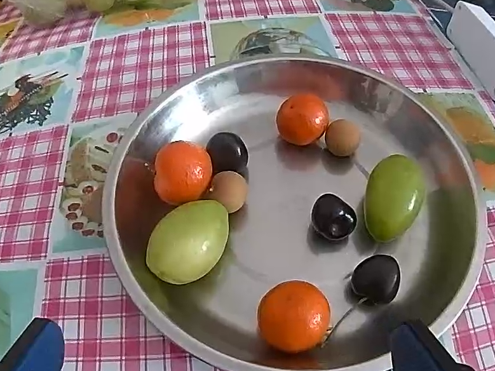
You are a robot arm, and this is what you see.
> If this image were rotated 180 degrees, on which side of the tangerine located at (x=291, y=317) would the big green fruit located at (x=394, y=194) be, right or left?
left
> Is it a mistake to try to cover the steel bowl located at (x=274, y=246) with a cloth cut exactly to the outline of the big green fruit located at (x=394, y=194)?
yes
> To slide the tangerine located at (x=291, y=317) until it touches the big green fruit located at (x=394, y=194), which way, left or right, must the tangerine located at (x=291, y=317) be pushed as seen in the image?
right
> For a product photo, which of the steel bowl located at (x=274, y=246) or the tangerine located at (x=291, y=317) would need the bigger light tent?
the steel bowl
